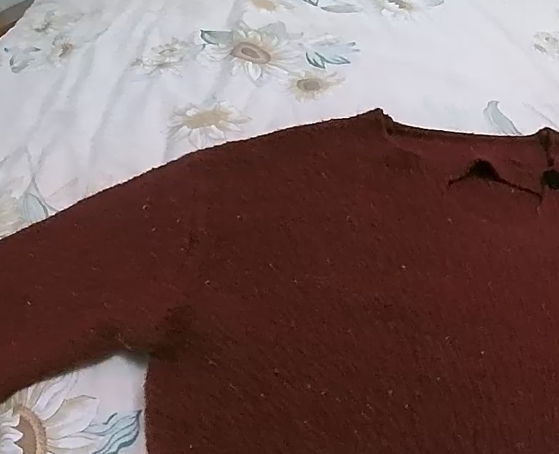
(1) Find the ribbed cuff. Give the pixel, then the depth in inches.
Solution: I can't answer that: there isn't a ribbed cuff in the photo.
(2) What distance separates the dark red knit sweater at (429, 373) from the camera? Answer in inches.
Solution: 9 inches from the camera.
